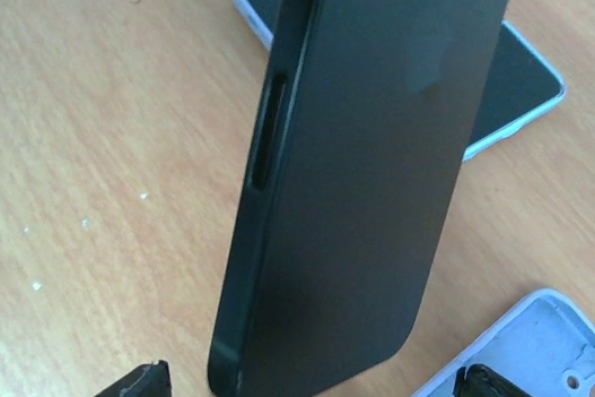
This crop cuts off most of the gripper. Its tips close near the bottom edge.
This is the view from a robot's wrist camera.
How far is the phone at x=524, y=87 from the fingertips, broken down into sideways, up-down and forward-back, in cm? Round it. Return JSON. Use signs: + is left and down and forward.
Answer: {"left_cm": -13, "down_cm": -3, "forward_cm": 21}
